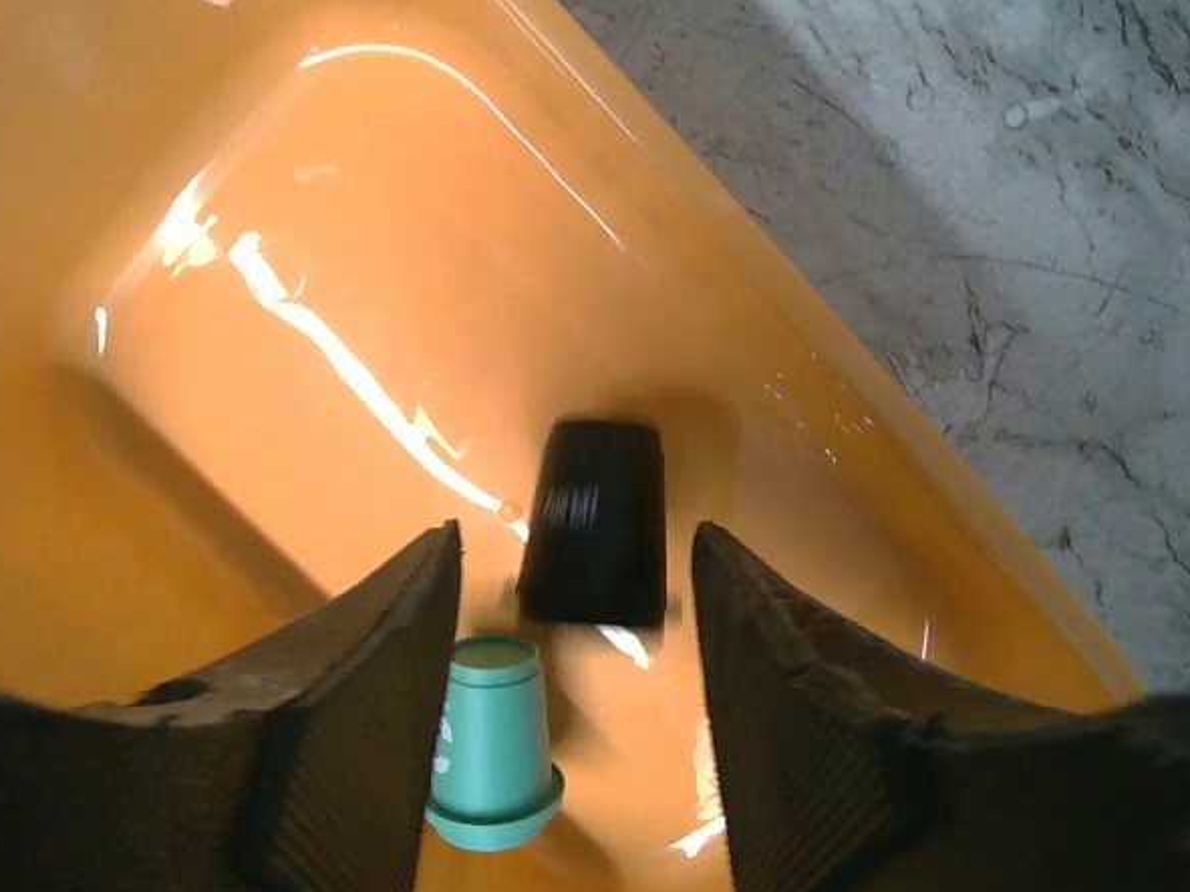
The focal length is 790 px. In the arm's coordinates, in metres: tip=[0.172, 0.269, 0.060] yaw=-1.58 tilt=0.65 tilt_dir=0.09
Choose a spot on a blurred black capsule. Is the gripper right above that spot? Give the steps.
Blurred black capsule: pixel (595, 520)
Going straight down, the gripper lands at: (569, 516)
Gap right in the picture ≈ 0.006 m
Gap up in the picture ≈ 0.000 m
Picture right, in the arm's axes = (cos(yaw), sin(yaw)) = (cos(-1.58), sin(-1.58)) = (-0.009, -1.000)
Picture up, in the arm's axes = (-sin(yaw), cos(yaw)) = (1.000, -0.009)
Move = gap right × picture right + gap up × picture up = 0.006 × (-0.009, -1.000) + 0.000 × (1.000, -0.009) = (0.000, -0.006) m
Goal = tip + move = (0.172, 0.269) + (0.000, -0.006) = (0.172, 0.263) m
Length of the move = √(0.000² + (-0.006)²) = 0.006 m
Lined up (within 0.02 m)? 0.006 < 0.02, so yes
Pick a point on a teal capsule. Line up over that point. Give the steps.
Teal capsule: pixel (488, 739)
Going straight down, the gripper lands at: (569, 516)
Gap right in the picture ≈ -0.019 m
Gap up in the picture ≈ -0.055 m
Picture right, in the arm's axes = (cos(yaw), sin(yaw)) = (cos(-1.58), sin(-1.58)) = (-0.009, -1.000)
Picture up, in the arm's axes = (-sin(yaw), cos(yaw)) = (1.000, -0.009)
Move = gap right × picture right + gap up × picture up = -0.019 × (-0.009, -1.000) + (-0.055) × (1.000, -0.009) = (-0.055, 0.019) m
Goal = tip + move = (0.172, 0.269) + (-0.055, 0.019) = (0.117, 0.288) m
Length of the move = √((-0.055)² + 0.019²) = 0.058 m
Lined up before the move (within 0.02 m)? 0.058 ≥ 0.02, so no
